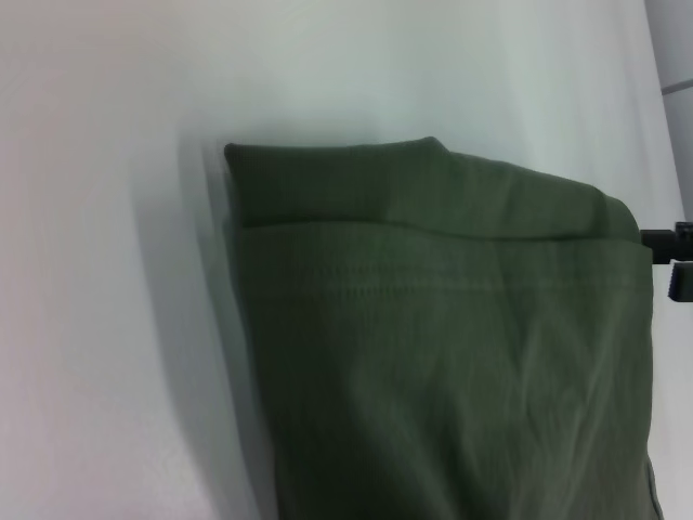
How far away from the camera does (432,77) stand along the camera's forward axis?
0.327 meters

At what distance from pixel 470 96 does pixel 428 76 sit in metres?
0.036

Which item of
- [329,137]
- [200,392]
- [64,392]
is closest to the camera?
[64,392]

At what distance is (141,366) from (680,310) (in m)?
0.563

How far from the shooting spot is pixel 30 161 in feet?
0.626

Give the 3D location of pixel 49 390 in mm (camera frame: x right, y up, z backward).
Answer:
(-81, -35, -186)

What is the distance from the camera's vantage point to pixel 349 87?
10.94 inches

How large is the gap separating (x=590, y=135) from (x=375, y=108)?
0.255m

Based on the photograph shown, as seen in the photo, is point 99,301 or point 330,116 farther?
point 330,116

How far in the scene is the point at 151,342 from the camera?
0.211 metres

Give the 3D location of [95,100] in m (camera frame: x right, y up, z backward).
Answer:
(-0.076, 0.051, -0.207)

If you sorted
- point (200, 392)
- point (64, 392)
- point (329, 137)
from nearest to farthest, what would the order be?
point (64, 392), point (200, 392), point (329, 137)

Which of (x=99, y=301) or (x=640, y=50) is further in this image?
(x=640, y=50)

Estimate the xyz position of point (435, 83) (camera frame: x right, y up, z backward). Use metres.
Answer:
(0.048, 0.090, -0.329)

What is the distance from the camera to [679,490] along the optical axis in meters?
0.521

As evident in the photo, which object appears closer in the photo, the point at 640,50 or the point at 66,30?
the point at 66,30

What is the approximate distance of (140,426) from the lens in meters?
0.205

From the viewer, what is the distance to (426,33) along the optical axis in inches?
12.94

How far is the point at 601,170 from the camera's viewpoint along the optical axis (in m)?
0.489

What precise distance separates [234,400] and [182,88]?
0.111 meters

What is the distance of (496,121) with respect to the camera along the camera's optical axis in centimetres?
36.7

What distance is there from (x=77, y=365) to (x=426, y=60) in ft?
0.722

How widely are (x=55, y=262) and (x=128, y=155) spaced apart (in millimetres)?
42
